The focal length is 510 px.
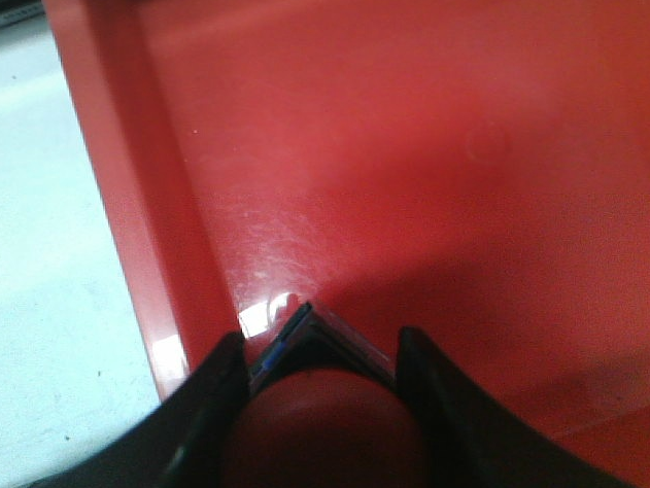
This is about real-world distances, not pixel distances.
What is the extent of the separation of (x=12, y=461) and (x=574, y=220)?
226 millimetres

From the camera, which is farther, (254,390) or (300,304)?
(300,304)

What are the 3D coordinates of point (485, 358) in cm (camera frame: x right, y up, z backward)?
(6.0, -4.2, -19.1)

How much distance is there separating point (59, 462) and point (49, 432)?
11 mm

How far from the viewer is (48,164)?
0.656 ft

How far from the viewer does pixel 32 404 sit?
0.619 feet

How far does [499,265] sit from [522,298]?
0.049ft

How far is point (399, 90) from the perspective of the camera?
0.656ft

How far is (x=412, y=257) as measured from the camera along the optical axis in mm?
195

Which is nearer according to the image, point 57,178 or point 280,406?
point 280,406

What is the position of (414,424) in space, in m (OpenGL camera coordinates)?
(0.016, -0.032, -0.091)

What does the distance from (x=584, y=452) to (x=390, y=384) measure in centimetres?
8.4

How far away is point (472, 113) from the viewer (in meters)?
0.198

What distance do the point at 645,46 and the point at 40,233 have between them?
244 millimetres

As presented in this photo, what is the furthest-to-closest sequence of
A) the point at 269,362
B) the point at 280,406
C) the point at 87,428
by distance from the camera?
1. the point at 87,428
2. the point at 269,362
3. the point at 280,406

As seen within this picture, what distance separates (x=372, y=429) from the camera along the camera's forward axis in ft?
0.287

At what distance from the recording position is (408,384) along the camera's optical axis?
10.4cm

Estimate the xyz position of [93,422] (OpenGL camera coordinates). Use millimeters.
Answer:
(-84, -65, -187)

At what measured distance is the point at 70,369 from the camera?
0.189 meters

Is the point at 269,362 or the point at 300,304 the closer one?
the point at 269,362

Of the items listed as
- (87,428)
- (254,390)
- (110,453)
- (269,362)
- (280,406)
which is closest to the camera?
(110,453)

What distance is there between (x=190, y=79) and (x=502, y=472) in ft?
0.594

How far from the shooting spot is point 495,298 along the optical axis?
0.193m
